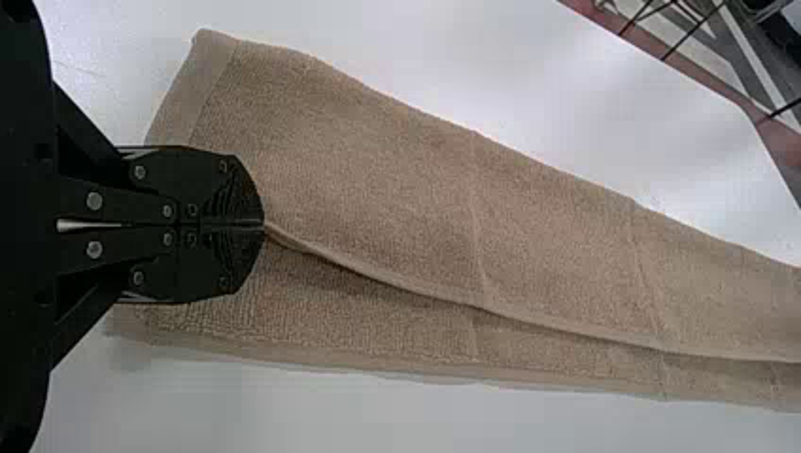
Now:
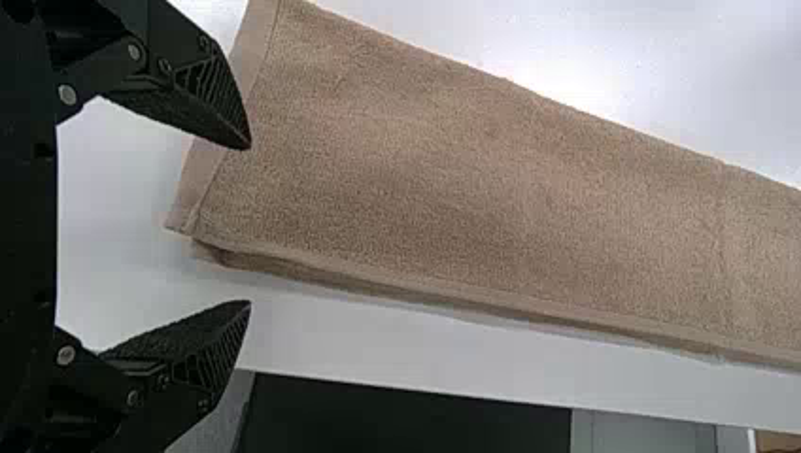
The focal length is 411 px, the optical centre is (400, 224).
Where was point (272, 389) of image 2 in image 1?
out of view
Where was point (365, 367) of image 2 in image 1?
out of view
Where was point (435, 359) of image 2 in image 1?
out of view
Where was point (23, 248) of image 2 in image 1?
on the gripper
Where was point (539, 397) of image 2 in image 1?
out of view
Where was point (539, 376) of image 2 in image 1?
out of view
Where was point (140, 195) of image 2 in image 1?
out of view
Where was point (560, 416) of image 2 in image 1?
out of view
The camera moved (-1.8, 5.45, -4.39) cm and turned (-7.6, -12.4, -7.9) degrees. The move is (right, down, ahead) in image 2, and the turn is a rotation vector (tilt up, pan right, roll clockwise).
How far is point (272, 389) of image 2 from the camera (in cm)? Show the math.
Same point in image 1: out of view, so can't triangulate
Depth by eye ≈ 63.6 cm
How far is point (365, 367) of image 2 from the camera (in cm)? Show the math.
Same point in image 1: out of view, so can't triangulate
Depth by eye ≈ 22.3 cm
